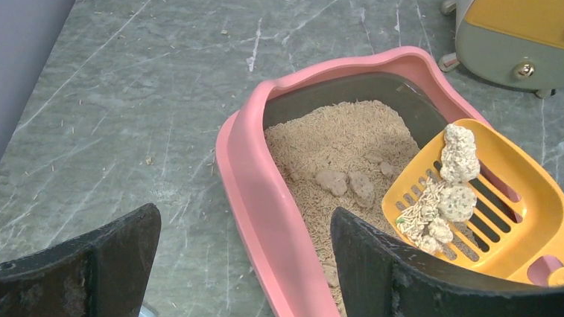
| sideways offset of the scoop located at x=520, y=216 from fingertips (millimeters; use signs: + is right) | 210 |
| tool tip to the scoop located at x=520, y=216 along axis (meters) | 0.051 |
